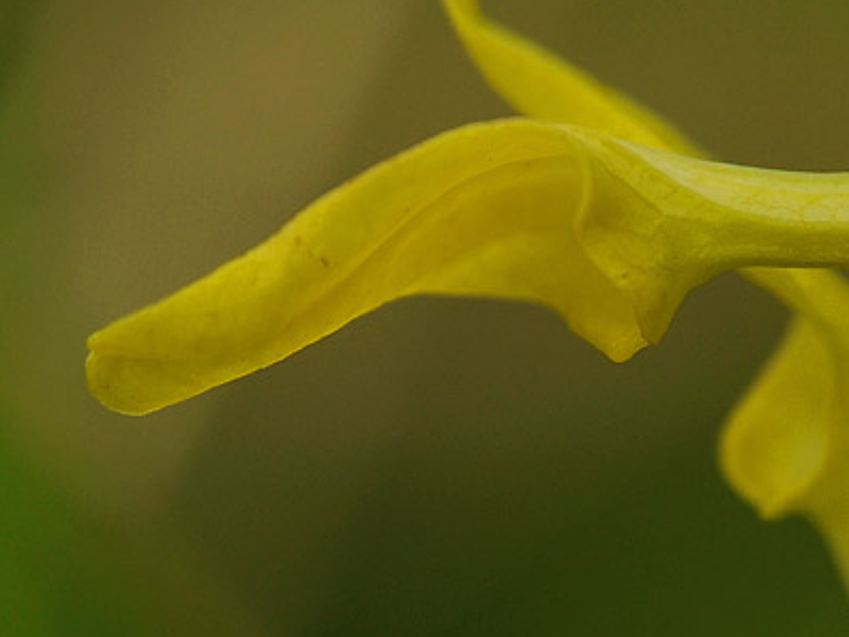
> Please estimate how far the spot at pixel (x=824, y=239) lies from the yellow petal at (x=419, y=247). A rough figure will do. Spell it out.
One centimetre.
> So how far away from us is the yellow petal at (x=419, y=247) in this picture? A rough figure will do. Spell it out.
Eight centimetres.
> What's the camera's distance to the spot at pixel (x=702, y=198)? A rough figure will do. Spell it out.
Eight centimetres.
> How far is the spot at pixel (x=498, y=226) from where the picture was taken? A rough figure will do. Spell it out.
Eight centimetres.
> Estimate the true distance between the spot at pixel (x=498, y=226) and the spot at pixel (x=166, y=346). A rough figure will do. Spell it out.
One centimetre.
